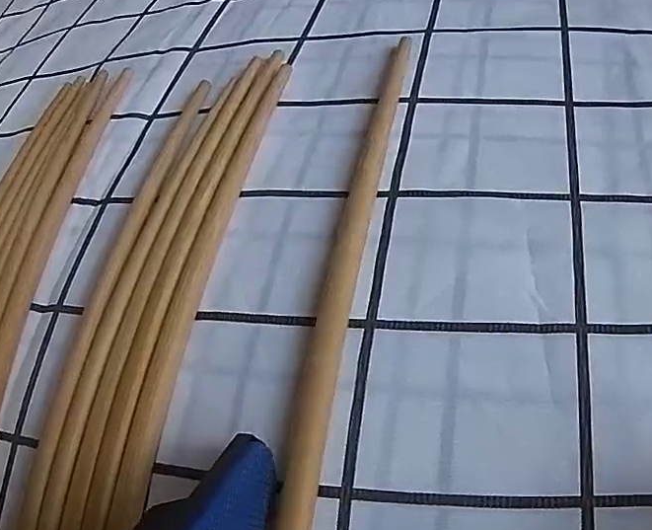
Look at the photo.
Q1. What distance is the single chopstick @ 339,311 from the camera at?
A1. ~0.140 m

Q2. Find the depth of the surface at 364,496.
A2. ~0.115 m

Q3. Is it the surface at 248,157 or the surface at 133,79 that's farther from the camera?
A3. the surface at 133,79

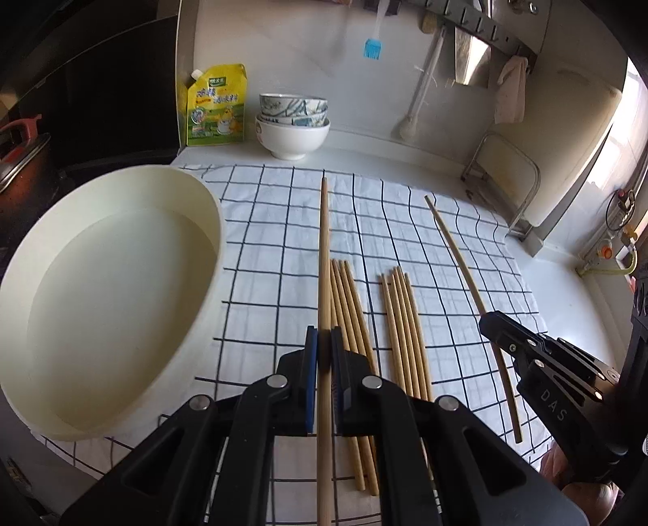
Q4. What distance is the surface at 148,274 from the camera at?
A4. ~0.196 m

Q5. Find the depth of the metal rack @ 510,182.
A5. ~0.387 m

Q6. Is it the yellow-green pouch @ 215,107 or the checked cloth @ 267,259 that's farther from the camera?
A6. the yellow-green pouch

